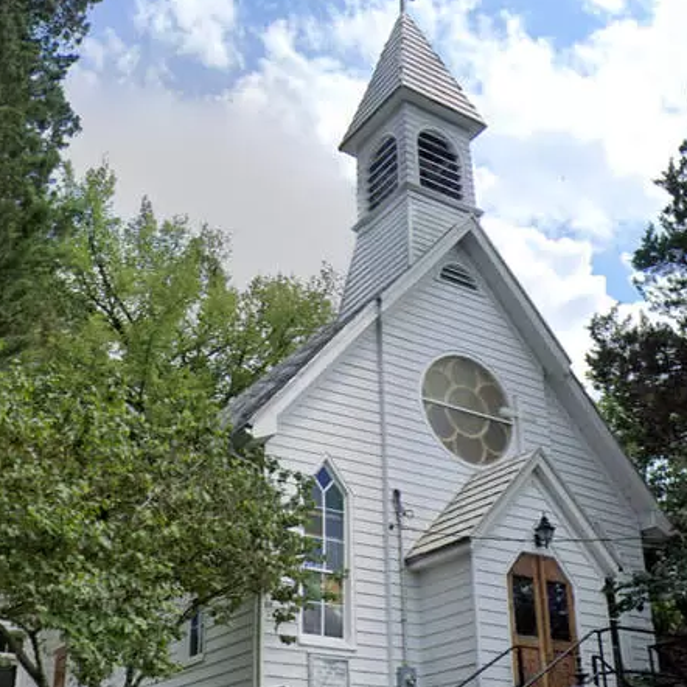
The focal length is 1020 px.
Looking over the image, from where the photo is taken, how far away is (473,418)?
56.9ft

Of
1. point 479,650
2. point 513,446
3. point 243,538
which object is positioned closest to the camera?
point 243,538

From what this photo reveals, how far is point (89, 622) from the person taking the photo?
9.46 m

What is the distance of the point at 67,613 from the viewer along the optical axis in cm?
944

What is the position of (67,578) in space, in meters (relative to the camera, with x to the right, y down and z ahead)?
(-2.55, 2.18, 9.26)

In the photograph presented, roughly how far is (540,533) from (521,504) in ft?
1.70

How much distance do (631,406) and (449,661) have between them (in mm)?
7273

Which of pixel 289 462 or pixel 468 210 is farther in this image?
pixel 468 210

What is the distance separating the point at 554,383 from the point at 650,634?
479cm

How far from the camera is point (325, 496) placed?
49.0ft

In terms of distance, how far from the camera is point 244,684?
13301 mm

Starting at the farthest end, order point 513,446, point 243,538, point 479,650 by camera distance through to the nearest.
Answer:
point 513,446 > point 479,650 > point 243,538

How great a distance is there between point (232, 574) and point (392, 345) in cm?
603

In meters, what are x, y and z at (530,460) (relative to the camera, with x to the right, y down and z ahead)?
(2.85, 1.80, 15.43)

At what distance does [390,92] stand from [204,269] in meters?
9.04

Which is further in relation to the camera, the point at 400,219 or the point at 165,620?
the point at 400,219

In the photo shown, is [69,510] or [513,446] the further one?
[513,446]

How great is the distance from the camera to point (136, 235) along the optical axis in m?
26.5

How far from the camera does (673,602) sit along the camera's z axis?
15.9 metres

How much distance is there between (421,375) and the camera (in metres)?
16.9

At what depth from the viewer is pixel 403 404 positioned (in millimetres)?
16419

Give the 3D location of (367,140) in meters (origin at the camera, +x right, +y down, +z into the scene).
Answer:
(0.50, -4.20, 21.38)

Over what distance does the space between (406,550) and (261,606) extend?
2.75 metres
